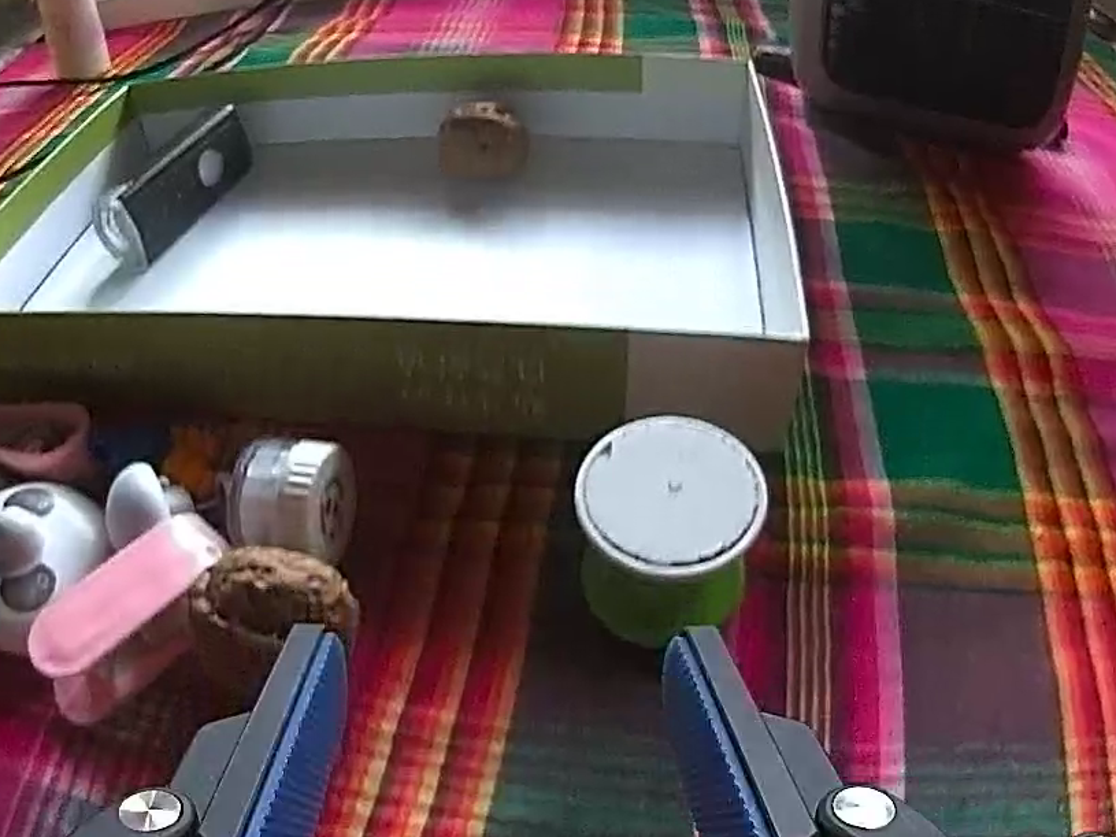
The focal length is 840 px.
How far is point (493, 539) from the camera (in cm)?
17.8
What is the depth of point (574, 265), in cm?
23.9
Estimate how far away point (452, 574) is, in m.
0.17
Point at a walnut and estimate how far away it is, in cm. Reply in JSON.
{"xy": [255, 595], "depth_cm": 14.2}
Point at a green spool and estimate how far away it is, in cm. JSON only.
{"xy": [674, 502], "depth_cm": 14.3}
